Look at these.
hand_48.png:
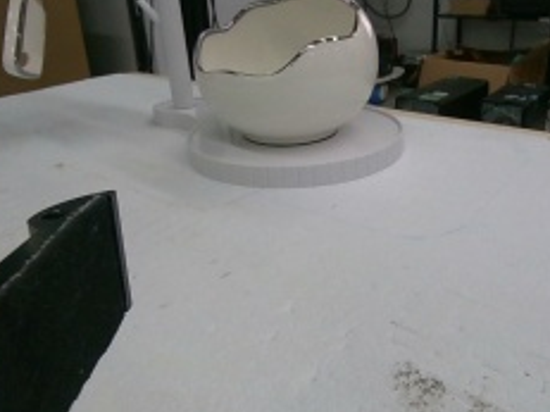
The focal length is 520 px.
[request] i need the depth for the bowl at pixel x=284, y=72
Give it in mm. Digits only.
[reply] 324
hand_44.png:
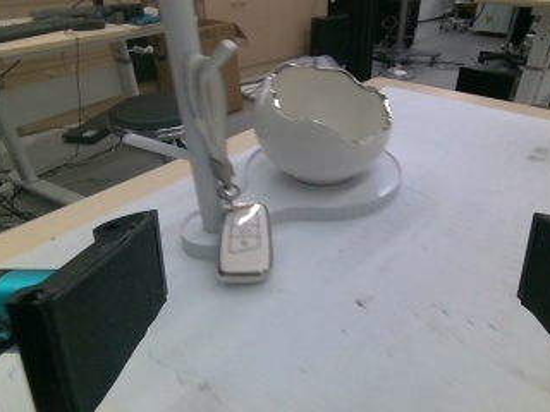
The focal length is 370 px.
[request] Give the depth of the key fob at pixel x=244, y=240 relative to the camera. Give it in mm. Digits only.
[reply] 295
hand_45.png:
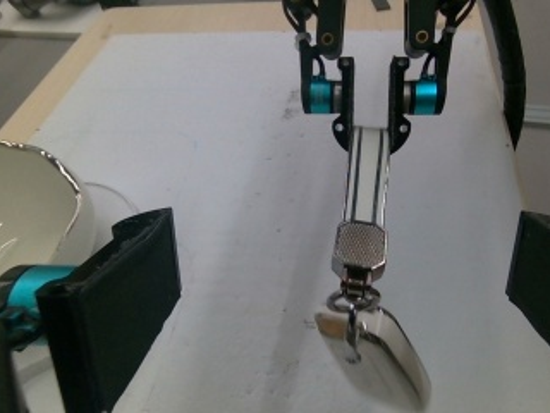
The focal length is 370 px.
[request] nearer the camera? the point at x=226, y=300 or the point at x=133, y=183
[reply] point at x=226, y=300
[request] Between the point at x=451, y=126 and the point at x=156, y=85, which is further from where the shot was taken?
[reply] point at x=156, y=85
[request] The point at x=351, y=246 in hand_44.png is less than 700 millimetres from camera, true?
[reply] yes
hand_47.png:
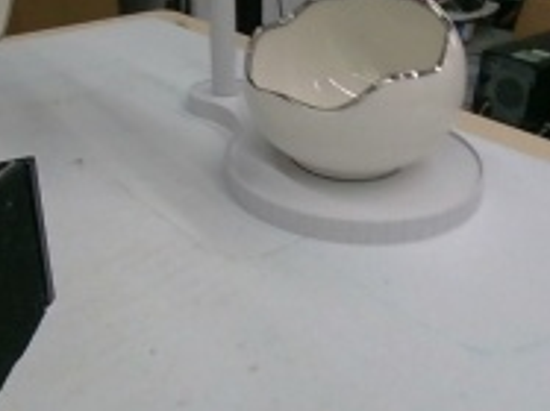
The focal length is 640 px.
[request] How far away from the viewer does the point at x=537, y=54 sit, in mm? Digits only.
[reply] 1628
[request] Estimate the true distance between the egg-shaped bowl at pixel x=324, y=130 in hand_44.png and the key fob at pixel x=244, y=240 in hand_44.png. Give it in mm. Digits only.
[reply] 113
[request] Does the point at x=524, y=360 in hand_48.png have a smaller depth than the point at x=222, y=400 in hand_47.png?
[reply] yes
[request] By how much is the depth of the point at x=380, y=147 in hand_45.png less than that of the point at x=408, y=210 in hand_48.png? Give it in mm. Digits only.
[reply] 144
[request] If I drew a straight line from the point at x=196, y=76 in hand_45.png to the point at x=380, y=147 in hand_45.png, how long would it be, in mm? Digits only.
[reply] 365
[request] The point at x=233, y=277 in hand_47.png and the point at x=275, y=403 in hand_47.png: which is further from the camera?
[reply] point at x=233, y=277 in hand_47.png
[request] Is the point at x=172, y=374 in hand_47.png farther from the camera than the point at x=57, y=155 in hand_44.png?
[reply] no
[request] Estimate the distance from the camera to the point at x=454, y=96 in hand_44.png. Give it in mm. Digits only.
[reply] 677
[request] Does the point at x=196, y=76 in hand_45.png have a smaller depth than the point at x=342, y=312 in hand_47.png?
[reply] no
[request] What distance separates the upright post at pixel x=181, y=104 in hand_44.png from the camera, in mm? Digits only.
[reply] 259
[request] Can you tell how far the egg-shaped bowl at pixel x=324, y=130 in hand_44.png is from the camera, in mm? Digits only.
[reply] 310
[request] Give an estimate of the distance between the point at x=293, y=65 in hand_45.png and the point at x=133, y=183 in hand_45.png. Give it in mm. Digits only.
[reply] 227
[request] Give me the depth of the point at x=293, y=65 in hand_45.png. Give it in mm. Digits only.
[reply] 446
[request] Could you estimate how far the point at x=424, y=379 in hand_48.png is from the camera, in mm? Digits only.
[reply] 178
